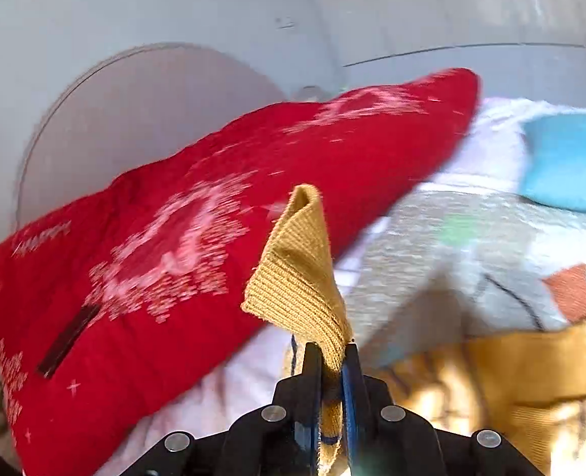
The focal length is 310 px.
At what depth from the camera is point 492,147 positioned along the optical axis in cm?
65.7

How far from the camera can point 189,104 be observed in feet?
3.967

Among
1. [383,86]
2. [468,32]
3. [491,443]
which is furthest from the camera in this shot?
[468,32]

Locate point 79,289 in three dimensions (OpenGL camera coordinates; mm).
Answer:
(-398, -81, -472)

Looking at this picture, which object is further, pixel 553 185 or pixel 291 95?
pixel 291 95

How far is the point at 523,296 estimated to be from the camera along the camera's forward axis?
290 mm

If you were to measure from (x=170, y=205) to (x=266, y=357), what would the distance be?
0.349m

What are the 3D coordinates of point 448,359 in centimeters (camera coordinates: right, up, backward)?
(15.5, -12.0, -26.6)

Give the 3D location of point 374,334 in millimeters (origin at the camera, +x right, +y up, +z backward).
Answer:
(92, -110, -336)

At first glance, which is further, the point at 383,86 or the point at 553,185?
the point at 383,86

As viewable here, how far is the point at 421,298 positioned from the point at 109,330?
1.321 ft

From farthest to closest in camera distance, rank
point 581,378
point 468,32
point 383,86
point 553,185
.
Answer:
point 468,32
point 383,86
point 553,185
point 581,378

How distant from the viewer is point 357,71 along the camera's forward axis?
199.9 cm

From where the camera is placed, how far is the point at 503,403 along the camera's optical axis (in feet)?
0.668

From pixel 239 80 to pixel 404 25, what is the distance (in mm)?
1125

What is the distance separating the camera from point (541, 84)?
1210 mm

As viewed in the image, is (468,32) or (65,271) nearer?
(65,271)

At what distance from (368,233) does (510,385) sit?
0.331 metres

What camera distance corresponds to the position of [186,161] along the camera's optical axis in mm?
827

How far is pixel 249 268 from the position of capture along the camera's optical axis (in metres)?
0.408

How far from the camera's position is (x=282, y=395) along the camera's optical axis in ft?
0.274

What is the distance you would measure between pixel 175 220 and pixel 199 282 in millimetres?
145

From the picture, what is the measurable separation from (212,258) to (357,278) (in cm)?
19.7
